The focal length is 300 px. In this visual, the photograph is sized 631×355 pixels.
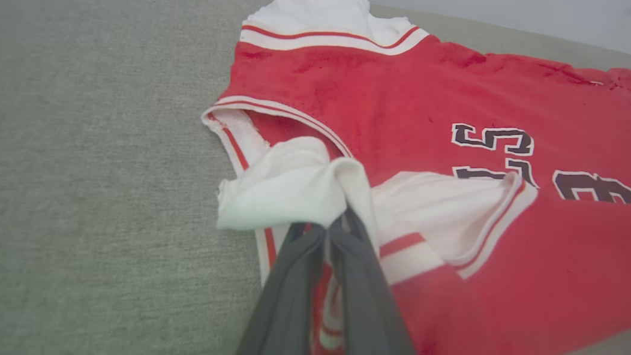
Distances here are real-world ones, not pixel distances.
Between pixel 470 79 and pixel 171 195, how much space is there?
240 mm

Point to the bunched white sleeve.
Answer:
[282, 190]

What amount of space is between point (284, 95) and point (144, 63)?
10.2 centimetres

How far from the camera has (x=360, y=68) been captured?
220mm

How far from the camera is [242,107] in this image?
0.569ft

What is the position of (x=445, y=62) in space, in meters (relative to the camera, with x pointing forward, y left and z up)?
(0.243, -0.112, 0.100)

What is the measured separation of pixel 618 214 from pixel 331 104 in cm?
20.7

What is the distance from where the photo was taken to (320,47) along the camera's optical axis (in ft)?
0.709

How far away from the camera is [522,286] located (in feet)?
0.475

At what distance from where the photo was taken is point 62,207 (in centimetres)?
14.2

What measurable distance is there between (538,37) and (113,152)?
46.4cm

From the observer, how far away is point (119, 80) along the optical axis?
192 mm

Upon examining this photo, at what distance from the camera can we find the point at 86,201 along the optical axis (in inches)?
5.71

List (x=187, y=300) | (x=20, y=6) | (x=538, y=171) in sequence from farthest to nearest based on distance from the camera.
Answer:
1. (x=20, y=6)
2. (x=538, y=171)
3. (x=187, y=300)

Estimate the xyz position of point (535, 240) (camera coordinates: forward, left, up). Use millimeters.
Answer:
(156, -125, -36)

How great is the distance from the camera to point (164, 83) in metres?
0.196

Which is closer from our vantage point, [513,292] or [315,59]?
[513,292]

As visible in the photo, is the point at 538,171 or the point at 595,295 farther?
the point at 538,171
